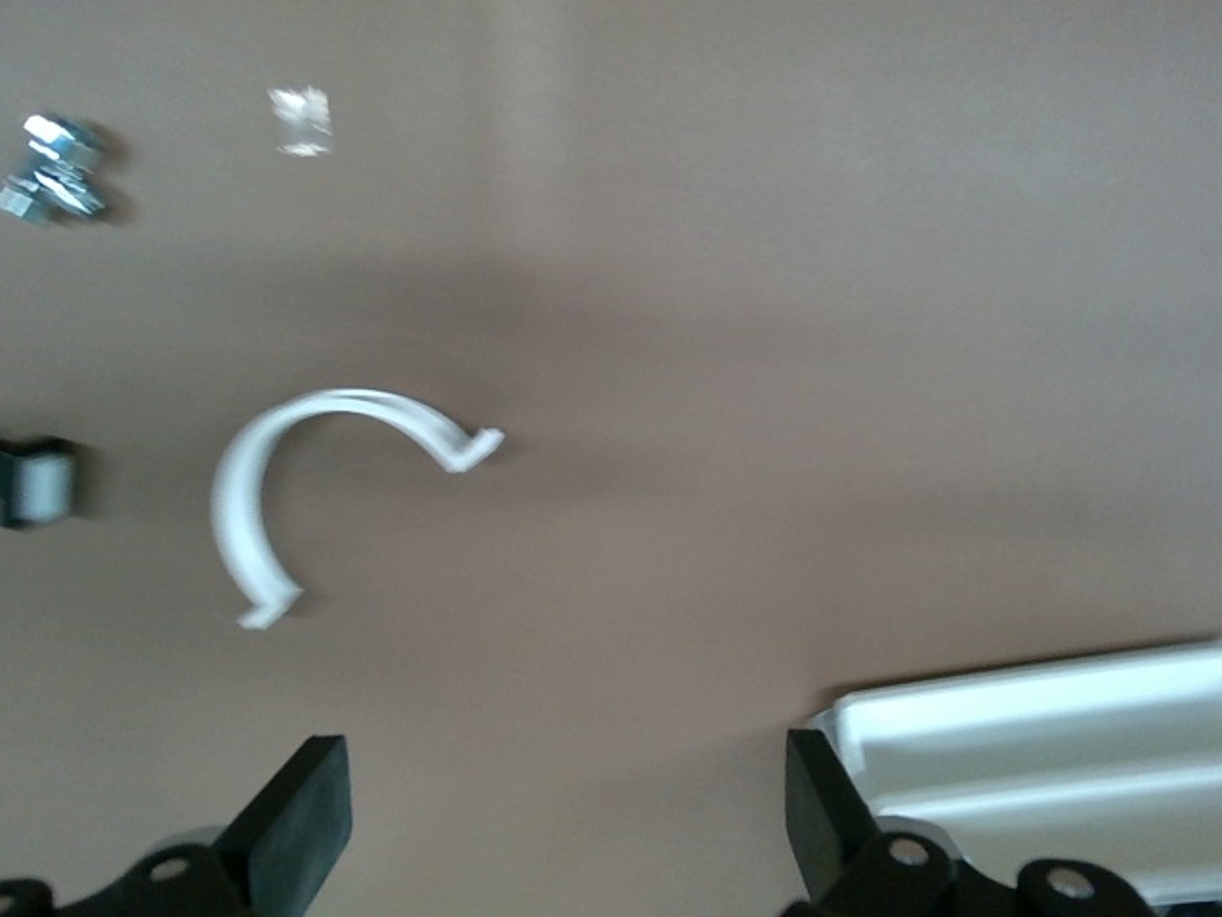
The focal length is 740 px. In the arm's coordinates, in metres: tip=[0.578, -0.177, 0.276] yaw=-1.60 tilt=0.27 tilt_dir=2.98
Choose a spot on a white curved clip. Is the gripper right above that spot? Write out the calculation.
White curved clip: pixel (239, 497)
Going straight down, the gripper lands at: (615, 405)
Offset right in the image ~ -0.225 m
Offset up in the image ~ -0.052 m
Image right, in the arm's axes = (cos(yaw), sin(yaw)) = (cos(-1.60), sin(-1.60)) = (-0.029, -1.000)
Image up, in the arm's axes = (-sin(yaw), cos(yaw)) = (1.000, -0.029)
Move = offset right * image right + offset up * image up = -0.225 * (-0.029, -1.000) + (-0.052) * (1.000, -0.029) = (-0.045, 0.227) m
New position = tip + move = (0.578, -0.177) + (-0.045, 0.227) = (0.533, 0.050) m
Distance to move = sqrt((-0.045)**2 + 0.227**2) = 0.231 m
Lined up (within 0.02 m)? 0.231 >= 0.02, so no
